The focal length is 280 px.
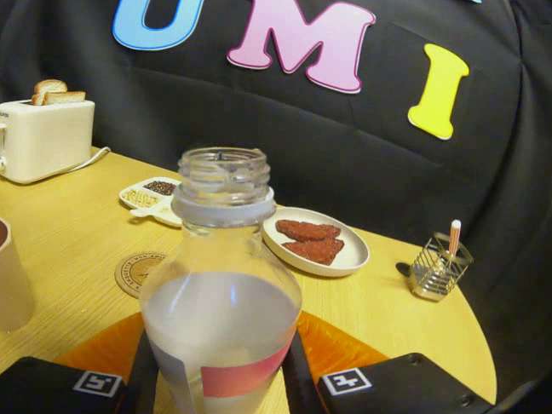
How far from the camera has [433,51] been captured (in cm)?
54.9

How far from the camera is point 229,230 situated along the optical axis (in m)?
0.083

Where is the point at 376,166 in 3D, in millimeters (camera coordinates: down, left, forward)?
(-114, -260, 678)

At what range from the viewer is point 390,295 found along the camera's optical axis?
38.3 cm

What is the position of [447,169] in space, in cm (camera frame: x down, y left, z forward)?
(-11.1, -49.1, 67.3)

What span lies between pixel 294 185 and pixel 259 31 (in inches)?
17.94

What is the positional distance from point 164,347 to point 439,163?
0.789 meters

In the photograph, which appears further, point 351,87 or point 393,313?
point 351,87

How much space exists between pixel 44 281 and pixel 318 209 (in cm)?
63.2

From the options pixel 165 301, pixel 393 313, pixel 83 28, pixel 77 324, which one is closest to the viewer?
pixel 165 301

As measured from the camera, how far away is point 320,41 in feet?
1.831

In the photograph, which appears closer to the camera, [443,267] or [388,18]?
[443,267]

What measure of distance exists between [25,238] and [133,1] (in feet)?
2.504

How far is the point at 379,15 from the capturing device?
520mm

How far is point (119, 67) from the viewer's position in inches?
22.90

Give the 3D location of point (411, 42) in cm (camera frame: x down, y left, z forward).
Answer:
(-47.6, -38.5, 54.4)

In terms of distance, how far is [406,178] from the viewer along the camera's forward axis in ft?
2.255

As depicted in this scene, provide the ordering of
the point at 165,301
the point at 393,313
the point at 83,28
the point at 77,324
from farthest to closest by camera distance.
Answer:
the point at 83,28, the point at 393,313, the point at 77,324, the point at 165,301

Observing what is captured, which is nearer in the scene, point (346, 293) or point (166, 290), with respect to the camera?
point (166, 290)

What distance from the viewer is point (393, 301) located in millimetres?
368

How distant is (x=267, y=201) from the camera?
0.086 m

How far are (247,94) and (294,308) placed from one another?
0.631m

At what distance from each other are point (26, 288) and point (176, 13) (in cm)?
76.1
